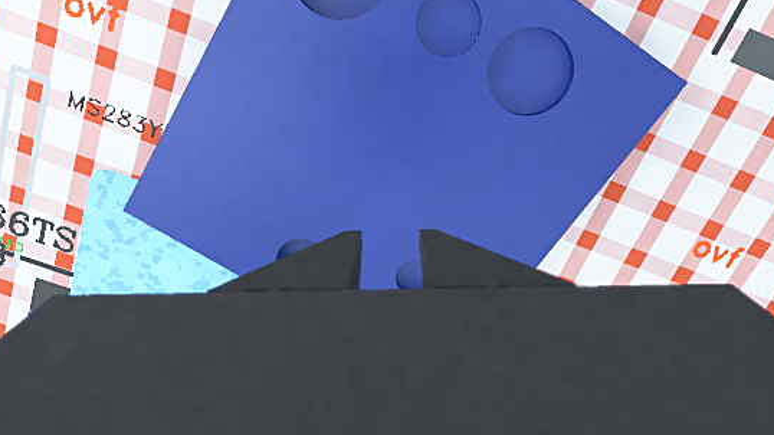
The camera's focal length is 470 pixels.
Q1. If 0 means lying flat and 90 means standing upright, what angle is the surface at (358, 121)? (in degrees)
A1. 0

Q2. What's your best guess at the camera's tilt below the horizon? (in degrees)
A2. 69

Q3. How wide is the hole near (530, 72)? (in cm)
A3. 4

